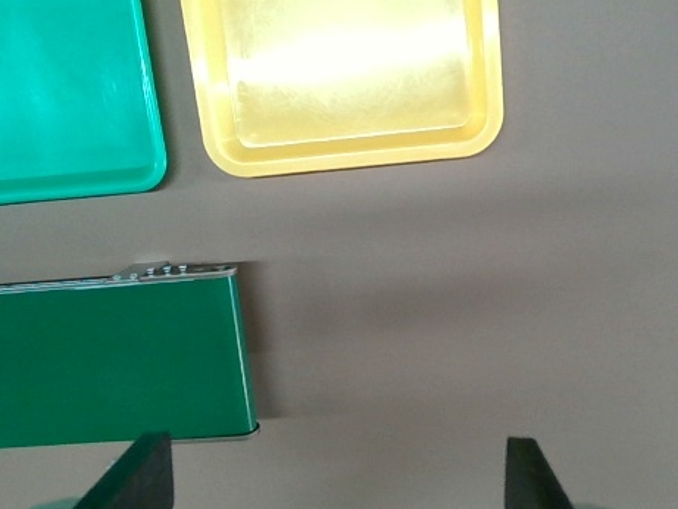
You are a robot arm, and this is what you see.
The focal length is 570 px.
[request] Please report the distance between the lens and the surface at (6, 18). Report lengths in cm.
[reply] 53.2
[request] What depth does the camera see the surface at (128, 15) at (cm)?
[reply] 51.8
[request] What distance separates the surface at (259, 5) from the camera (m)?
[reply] 0.506
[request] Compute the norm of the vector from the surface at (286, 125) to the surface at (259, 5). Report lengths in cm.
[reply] 10.7
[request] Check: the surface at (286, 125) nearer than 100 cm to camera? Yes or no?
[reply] Yes.
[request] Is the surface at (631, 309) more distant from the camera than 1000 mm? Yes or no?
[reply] No.
